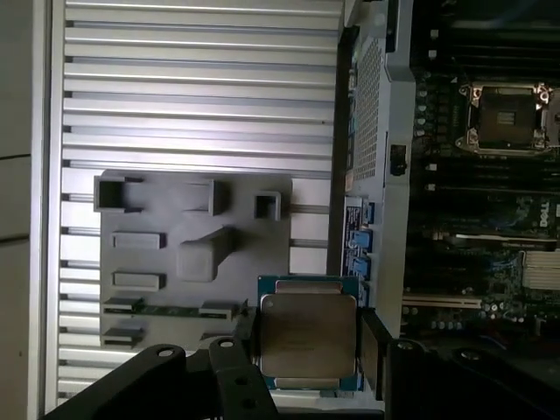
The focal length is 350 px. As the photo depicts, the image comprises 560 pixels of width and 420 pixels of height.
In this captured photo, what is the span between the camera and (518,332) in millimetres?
362

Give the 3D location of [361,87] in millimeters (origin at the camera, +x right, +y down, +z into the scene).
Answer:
(73, -114, 310)

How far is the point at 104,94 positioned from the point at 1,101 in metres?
1.217

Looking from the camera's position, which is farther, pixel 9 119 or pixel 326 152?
pixel 9 119

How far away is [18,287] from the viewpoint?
4.147 feet

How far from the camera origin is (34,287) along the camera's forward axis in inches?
16.06

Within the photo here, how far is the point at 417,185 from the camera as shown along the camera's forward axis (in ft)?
1.207

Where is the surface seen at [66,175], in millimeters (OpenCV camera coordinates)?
(-252, -45, 402)

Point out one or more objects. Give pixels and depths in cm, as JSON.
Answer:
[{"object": "cpu", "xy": [306, 336], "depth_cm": 15.5}]

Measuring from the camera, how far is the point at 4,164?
1179mm

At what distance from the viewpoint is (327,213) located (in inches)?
15.55

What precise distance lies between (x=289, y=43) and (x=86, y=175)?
27.9 centimetres

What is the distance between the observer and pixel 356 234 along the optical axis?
26.5 centimetres

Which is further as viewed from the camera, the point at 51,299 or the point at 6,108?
the point at 6,108

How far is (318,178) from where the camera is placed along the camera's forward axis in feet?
1.290

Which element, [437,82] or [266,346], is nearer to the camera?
[266,346]

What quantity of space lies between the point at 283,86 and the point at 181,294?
0.868 ft

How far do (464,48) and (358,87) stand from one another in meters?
0.133
